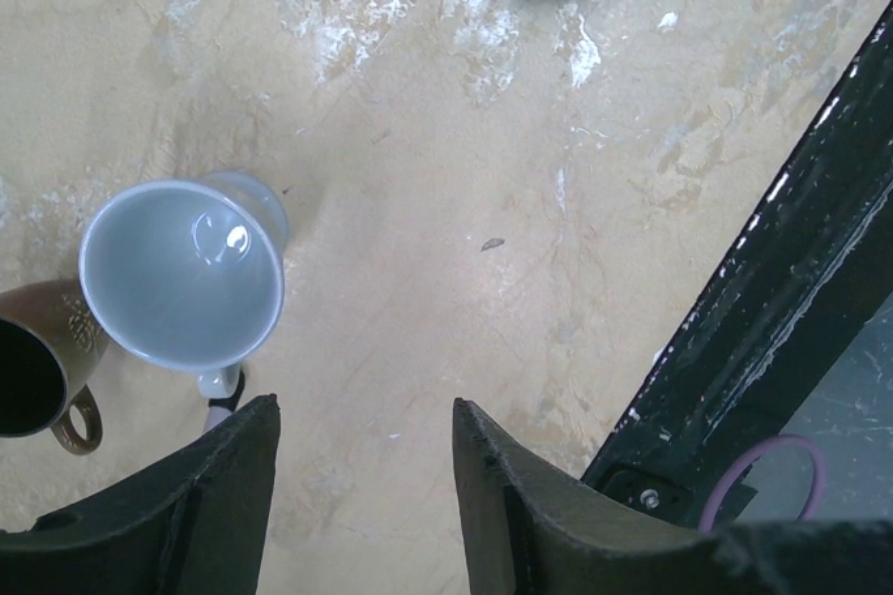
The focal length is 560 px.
### Shifting my gaze from the white mug at <184, 240> to the brown mug at <11, 352> in this shot, do my eyes move left or right?
left

### To spot the brown mug at <11, 352> near the beginning of an edge-to-edge sweep of the photo, should the sweep begin at the left or right edge?
left

### Moving the white mug at <184, 240> the greatest distance sideways to touch a side border, which border, right or left, would it touch?
right

